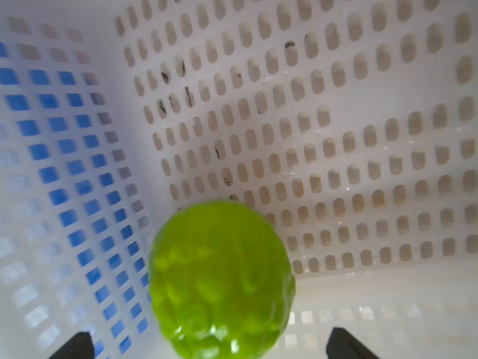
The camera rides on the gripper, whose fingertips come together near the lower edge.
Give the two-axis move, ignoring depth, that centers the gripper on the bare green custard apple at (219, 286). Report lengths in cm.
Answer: Right: 0.5 cm, then up: 1.7 cm.
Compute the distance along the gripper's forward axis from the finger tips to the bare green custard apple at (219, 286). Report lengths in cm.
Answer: 1.4 cm.
